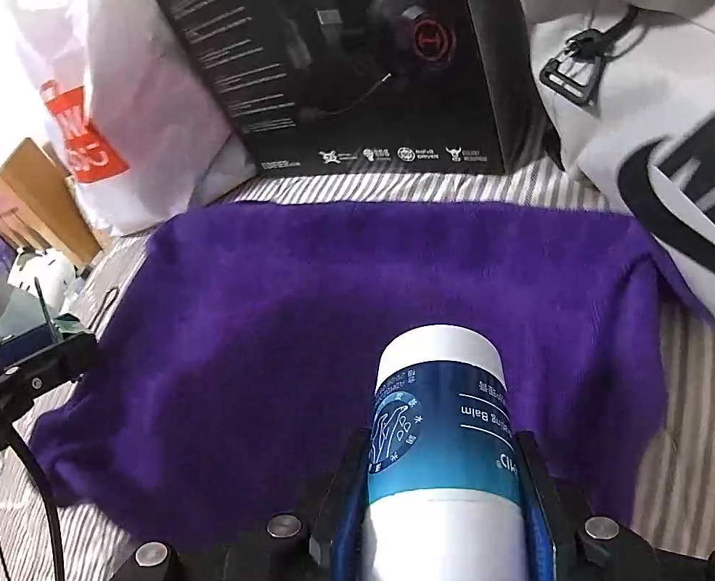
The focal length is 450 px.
> Between pixel [462, 358] and pixel [612, 1], which is at greater depth?
pixel [612, 1]
> Can you estimate how far pixel [445, 316] is from pixel [392, 334] in millimeters? Number only.
28
> How far from the camera would you say pixel [287, 412] is in millimeters? Number only.
225
> Depth reading at pixel [212, 165] in millimeters? Number only.
364
